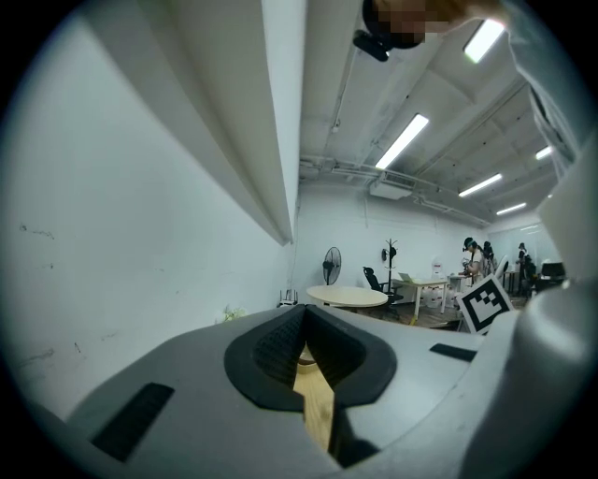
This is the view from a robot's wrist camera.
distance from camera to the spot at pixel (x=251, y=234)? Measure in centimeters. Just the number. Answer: 73
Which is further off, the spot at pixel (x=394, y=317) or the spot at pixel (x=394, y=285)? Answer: spot at pixel (x=394, y=285)
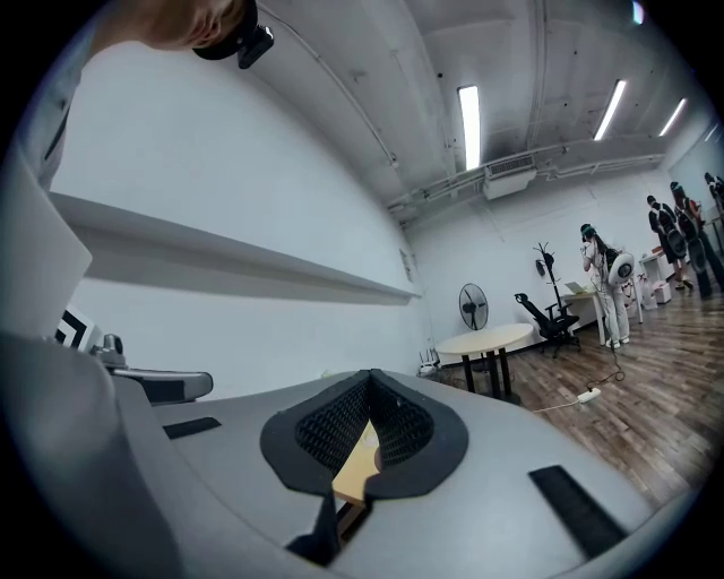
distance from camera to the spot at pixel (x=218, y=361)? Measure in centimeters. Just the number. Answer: 45
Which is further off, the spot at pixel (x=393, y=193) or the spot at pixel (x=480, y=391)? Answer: spot at pixel (x=393, y=193)
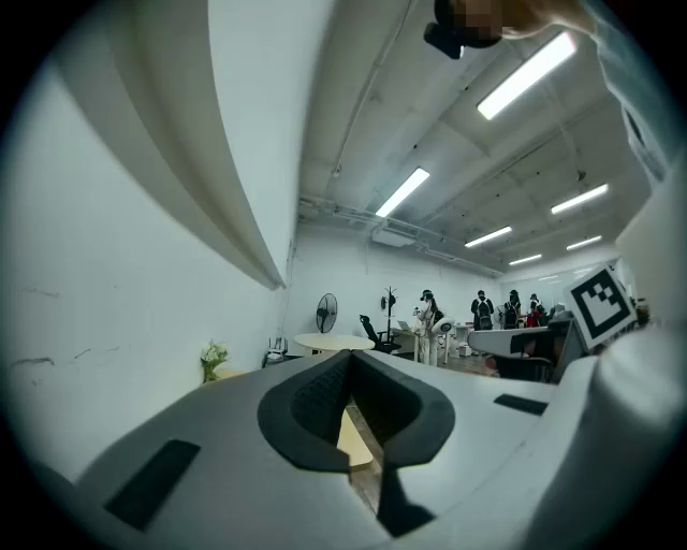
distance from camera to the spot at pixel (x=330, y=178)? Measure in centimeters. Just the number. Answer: 230
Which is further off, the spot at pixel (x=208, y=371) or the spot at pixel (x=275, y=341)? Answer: spot at pixel (x=275, y=341)
